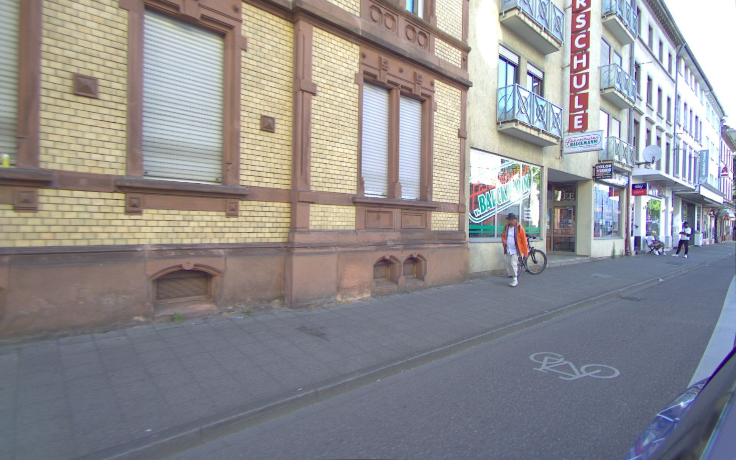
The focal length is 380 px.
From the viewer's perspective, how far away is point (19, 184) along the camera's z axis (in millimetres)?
3959

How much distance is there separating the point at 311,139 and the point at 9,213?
12.6 ft

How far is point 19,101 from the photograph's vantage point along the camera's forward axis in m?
4.02

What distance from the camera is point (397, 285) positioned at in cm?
736

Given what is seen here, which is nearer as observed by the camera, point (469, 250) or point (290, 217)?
point (290, 217)

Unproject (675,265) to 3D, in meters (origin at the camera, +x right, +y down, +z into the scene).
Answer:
(12.49, 1.51, 15.20)

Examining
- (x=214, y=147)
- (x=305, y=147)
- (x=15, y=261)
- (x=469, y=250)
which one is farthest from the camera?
(x=469, y=250)

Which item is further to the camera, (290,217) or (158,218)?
(290,217)

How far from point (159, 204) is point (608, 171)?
15808mm

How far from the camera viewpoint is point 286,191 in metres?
6.08

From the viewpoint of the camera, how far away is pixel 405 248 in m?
7.54

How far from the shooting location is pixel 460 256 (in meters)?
8.75

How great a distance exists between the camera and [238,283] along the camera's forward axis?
548cm

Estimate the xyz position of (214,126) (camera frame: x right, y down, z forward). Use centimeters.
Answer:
(-215, -138, 553)

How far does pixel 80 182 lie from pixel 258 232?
2265 millimetres

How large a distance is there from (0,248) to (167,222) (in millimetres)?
1592

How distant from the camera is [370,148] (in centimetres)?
732

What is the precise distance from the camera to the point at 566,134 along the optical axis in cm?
1296

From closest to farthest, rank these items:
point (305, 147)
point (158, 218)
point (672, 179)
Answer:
1. point (158, 218)
2. point (305, 147)
3. point (672, 179)

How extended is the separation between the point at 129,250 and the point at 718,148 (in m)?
50.8

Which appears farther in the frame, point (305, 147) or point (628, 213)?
point (628, 213)

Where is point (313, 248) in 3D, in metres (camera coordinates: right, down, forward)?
(-0.80, 0.35, 6.13)

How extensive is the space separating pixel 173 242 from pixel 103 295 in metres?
0.96
